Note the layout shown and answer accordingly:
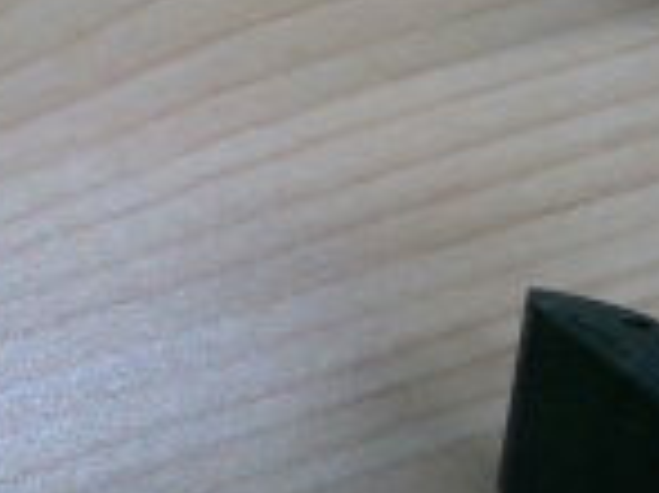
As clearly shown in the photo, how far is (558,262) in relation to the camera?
13.2 cm

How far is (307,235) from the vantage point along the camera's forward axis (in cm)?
12.6

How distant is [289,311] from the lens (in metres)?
0.120

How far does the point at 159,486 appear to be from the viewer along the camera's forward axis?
104 mm

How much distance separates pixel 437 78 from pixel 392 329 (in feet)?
0.135

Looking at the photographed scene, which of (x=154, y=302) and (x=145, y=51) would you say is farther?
(x=145, y=51)

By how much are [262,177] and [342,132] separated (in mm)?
14

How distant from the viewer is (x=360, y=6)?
0.489ft

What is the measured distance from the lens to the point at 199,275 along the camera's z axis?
120 millimetres

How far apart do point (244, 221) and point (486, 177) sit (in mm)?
33

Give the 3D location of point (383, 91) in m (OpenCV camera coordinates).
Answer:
(0.006, -0.021, 0.141)

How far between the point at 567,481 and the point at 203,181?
6.0 cm

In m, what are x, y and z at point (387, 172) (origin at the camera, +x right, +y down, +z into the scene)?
(0.007, -0.010, 0.134)

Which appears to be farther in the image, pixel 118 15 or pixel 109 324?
pixel 118 15

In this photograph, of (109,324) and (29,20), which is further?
(29,20)

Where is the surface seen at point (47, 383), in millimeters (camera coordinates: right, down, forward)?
(-32, 16, 107)

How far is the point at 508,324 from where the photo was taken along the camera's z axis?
0.125 m

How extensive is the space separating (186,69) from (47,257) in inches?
1.41

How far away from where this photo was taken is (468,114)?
0.465 feet

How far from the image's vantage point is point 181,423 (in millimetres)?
109
